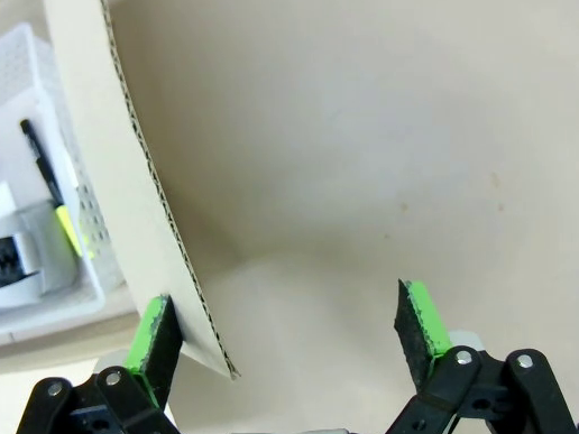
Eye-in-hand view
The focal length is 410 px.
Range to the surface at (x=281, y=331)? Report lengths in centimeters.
31.7cm, roughly.
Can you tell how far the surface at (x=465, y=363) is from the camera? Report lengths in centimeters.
It's roughly 9.3cm from the lens.
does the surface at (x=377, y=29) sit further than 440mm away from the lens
No
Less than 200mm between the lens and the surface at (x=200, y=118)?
No
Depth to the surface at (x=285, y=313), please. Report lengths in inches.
12.4in, roughly.
